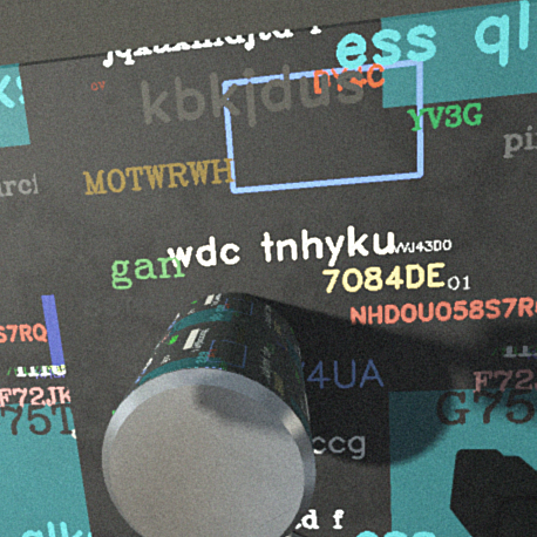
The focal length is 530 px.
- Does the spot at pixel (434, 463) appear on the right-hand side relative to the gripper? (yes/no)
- Yes
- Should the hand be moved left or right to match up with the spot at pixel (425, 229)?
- Right
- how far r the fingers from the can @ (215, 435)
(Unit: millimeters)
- 72 millimeters
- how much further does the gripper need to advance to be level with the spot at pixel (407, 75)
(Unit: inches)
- 6 inches
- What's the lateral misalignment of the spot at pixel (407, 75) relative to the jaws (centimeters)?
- Right 10 centimeters
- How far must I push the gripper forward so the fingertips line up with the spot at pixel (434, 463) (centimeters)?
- 16 centimeters
